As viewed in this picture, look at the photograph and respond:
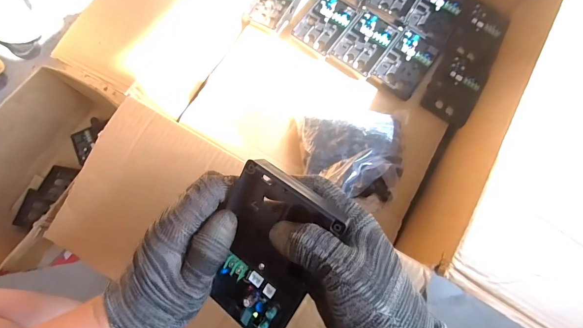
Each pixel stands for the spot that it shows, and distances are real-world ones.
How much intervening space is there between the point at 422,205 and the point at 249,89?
1.269 ft

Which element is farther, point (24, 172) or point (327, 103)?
point (24, 172)

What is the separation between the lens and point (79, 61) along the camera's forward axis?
459 mm

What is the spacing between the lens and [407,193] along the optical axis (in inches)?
22.11

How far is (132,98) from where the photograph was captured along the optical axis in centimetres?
40.9

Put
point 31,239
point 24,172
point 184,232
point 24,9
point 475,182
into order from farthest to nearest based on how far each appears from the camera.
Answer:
point 24,9, point 24,172, point 31,239, point 475,182, point 184,232

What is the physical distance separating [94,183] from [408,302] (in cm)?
40.5

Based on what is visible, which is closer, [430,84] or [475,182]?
[475,182]

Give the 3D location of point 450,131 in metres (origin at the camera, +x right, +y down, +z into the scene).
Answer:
(0.302, -0.065, 0.601)

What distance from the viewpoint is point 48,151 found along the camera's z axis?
0.717 metres

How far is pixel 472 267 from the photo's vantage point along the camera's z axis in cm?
38.5

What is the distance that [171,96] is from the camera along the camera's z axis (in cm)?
54.7

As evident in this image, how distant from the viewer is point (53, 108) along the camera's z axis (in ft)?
2.188

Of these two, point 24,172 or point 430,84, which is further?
point 24,172

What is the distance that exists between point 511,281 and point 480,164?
0.148 meters

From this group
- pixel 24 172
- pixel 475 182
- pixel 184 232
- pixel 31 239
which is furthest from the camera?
pixel 24 172

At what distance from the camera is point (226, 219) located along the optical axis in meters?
0.235

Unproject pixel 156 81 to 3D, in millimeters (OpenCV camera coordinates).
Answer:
(-229, -140, 501)

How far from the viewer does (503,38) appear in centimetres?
61.4

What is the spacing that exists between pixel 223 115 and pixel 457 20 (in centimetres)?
49.9

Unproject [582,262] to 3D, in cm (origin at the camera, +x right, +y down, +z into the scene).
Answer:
(36.1, 12.2, 40.9)

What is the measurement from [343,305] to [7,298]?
0.394 metres

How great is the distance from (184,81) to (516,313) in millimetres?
597
